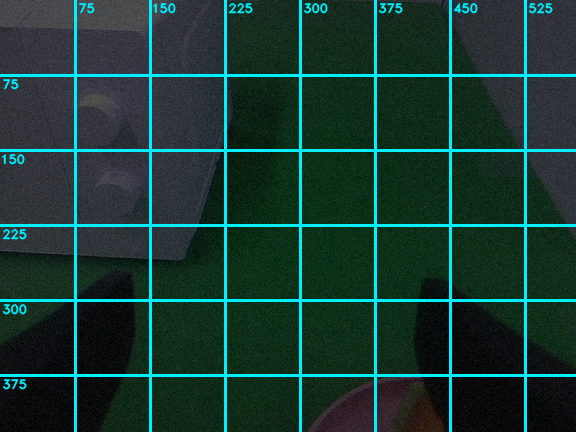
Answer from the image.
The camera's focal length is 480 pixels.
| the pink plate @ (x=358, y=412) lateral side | right |
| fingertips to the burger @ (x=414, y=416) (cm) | 8.4 right, 16.7 down and 12.5 forward |
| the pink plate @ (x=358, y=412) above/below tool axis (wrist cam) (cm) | 21.3 down |
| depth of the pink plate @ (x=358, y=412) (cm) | 35.8 |
